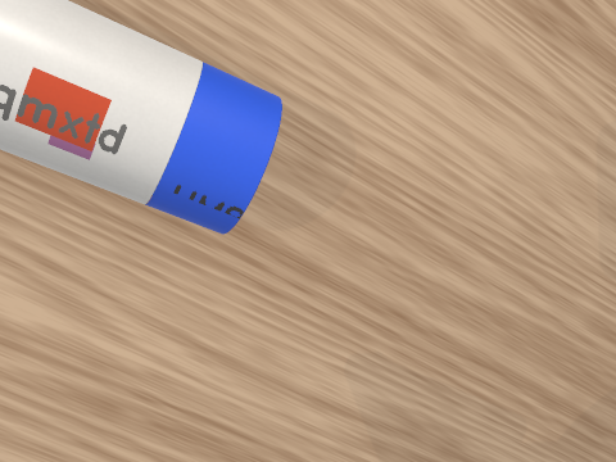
Can you tell if point x=231, y=288 is closer to the camera than the battery near x=108, y=108? Return a boolean.
Answer:
false
From the camera's point of view, which is nearer: point x=134, y=37 or point x=537, y=261?
Answer:
point x=134, y=37
What distance is point x=159, y=282 from the camera at?
Answer:
16.4 cm
Is point x=615, y=412 nearer to the camera than point x=354, y=58, or the other way round?
Answer:
point x=354, y=58
